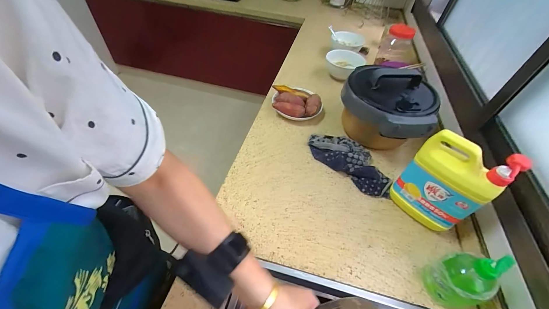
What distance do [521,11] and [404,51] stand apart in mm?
393

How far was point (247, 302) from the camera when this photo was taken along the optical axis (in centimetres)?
30.3

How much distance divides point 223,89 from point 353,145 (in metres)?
1.820

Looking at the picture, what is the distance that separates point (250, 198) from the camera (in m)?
0.578

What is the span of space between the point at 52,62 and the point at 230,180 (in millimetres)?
477

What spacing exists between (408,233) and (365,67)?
48.6 centimetres

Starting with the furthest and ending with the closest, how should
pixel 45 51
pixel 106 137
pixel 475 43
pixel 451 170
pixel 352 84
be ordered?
pixel 475 43
pixel 352 84
pixel 451 170
pixel 106 137
pixel 45 51

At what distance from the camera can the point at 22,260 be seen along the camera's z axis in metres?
0.165

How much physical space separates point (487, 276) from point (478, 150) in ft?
0.706

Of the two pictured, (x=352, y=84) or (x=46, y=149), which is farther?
(x=352, y=84)

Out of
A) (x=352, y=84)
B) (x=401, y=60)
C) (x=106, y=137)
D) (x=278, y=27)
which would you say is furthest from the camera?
(x=278, y=27)

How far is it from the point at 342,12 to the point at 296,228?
1.618m

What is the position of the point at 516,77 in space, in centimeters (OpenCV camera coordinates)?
(54.2, -17.4, 51.7)

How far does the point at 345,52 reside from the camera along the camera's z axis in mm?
1038

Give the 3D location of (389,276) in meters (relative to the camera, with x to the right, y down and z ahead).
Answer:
(0.240, 0.255, 0.482)

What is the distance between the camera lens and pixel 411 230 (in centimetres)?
55.5

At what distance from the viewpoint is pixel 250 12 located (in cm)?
159.3

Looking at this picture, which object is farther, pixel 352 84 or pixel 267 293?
pixel 352 84

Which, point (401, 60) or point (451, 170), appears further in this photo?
point (401, 60)

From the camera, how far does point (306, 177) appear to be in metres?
0.631

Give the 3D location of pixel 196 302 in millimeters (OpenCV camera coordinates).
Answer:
(-141, 269, 419)

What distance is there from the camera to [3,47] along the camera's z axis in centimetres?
13.7

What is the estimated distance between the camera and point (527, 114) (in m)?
0.530
